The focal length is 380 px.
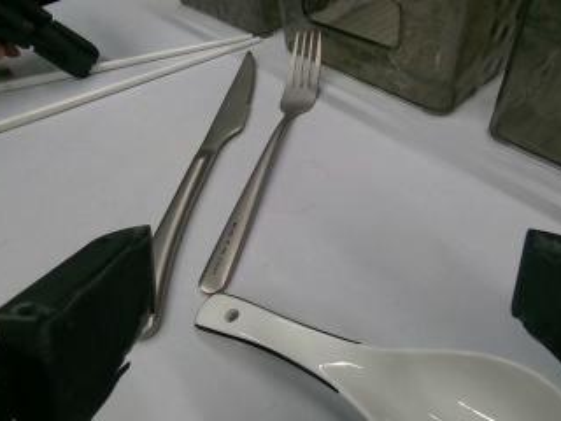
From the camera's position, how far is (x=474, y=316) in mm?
142

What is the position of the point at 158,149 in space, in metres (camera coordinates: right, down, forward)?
(-0.077, -0.038, 0.245)

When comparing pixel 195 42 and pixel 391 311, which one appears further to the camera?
pixel 195 42

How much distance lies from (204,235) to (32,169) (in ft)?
0.481

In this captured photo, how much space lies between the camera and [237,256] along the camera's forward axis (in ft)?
0.585

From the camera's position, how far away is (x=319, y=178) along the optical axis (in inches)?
8.05

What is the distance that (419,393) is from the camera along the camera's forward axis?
0.393 ft

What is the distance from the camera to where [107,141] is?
262mm

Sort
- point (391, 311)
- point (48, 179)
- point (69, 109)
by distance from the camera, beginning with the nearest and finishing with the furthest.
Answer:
point (391, 311), point (48, 179), point (69, 109)

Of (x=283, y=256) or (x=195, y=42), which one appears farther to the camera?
(x=195, y=42)

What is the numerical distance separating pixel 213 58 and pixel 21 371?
0.301 m

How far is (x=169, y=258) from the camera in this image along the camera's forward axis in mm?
181

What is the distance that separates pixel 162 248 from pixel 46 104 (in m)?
0.210

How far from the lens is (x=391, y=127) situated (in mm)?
222

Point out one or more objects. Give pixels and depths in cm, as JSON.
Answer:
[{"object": "steel knife", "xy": [204, 165], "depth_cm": 22.3}, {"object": "steel fork", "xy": [269, 172], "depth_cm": 21.3}, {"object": "white ceramic spoon", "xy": [412, 372], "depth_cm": 12.3}]

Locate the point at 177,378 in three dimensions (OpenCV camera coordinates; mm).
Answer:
(-39, 64, 146)

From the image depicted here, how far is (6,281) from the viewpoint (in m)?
0.195

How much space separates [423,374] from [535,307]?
0.053 m
